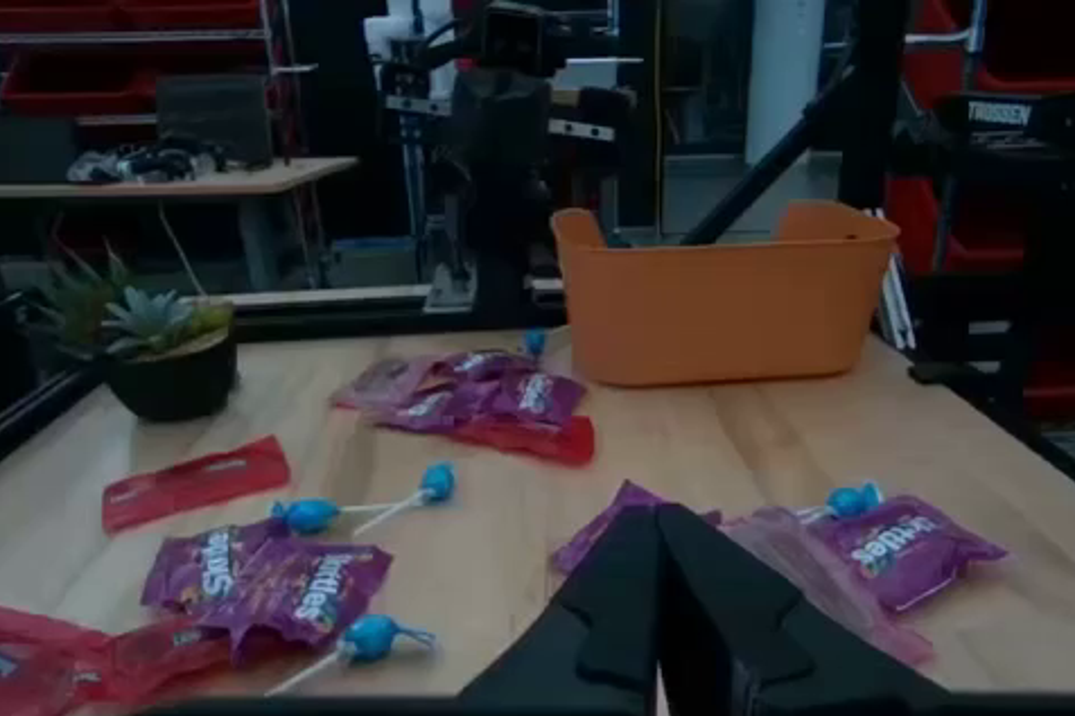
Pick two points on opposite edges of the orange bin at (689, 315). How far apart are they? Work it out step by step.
Physical size ≈ 24.4 cm
Edges: (568, 299), (880, 287)
Size in pixels = √((880 − 568)² + (299 − 287)²) = 312 px
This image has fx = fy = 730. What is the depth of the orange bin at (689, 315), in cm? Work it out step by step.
Distance = focal length × physical size ÷ size in pixels = 730 × 24.4 ÷ 312 = 57.1 cm
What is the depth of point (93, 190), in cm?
234.4
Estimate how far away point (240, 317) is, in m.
0.778
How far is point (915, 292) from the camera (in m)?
0.736
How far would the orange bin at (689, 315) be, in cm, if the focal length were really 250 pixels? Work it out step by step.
Distance = focal length × physical size ÷ size in pixels = 250 × 24.4 ÷ 312 = 19.6 cm
